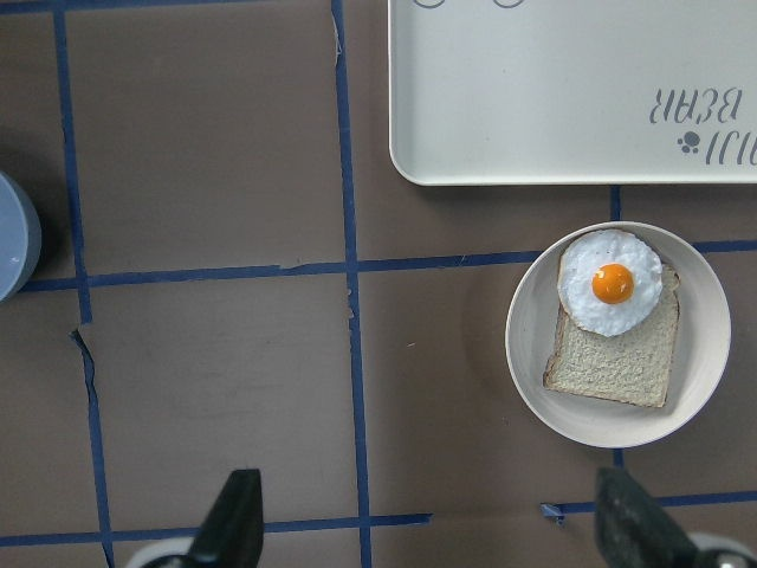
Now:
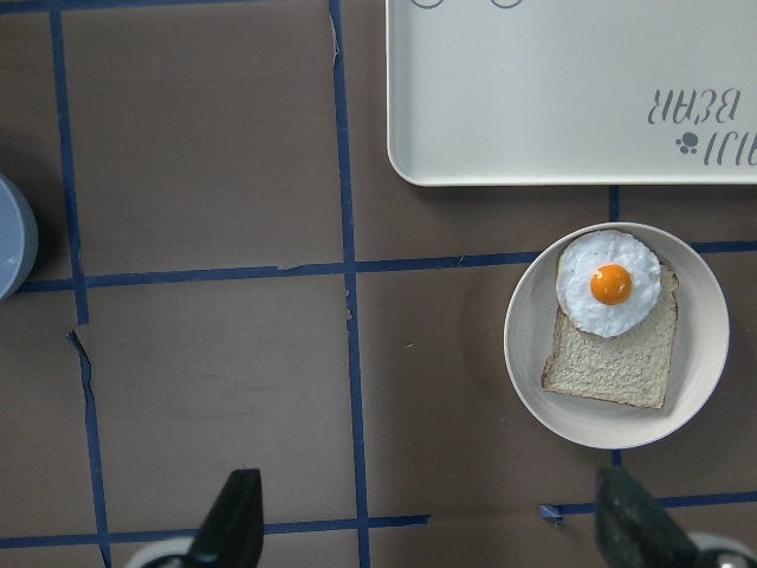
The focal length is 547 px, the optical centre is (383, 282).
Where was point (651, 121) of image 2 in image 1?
[652, 120]
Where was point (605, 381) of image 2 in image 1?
[606, 380]
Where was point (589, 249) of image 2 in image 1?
[591, 248]
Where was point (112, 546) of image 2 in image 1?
[115, 544]
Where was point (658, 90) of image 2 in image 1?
[660, 90]
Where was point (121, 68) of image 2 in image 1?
[124, 67]
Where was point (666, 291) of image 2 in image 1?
[668, 290]
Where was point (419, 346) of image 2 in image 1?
[421, 345]
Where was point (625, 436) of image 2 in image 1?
[626, 434]
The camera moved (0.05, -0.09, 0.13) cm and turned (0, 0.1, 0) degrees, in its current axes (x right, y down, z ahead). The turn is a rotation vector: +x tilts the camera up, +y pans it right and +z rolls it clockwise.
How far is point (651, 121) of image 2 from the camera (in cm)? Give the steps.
Same point in image 1: (652, 120)
Lens distortion: small
Without the rotation = (652, 120) rotated by (0, -0.1, 0) degrees = (651, 120)
Disparity in y = 120 - 121 = -1 px, too small to triangulate
Estimated depth: about 48.7 cm
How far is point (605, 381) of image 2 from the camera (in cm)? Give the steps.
Same point in image 1: (606, 380)
Lens distortion: small
Without the rotation = (606, 380) rotated by (0, -0.1, 0) degrees = (605, 380)
Disparity in y = 380 - 381 = -1 px, too small to triangulate
Estimated depth: about 48.8 cm
